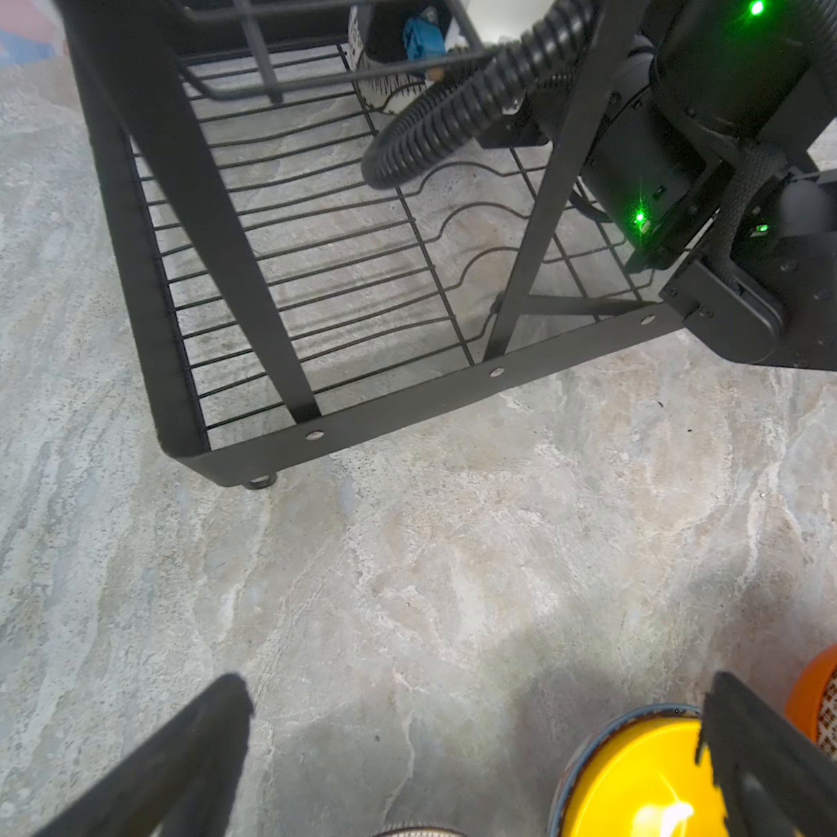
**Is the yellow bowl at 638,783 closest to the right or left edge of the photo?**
right

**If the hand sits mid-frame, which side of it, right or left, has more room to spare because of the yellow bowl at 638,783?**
left

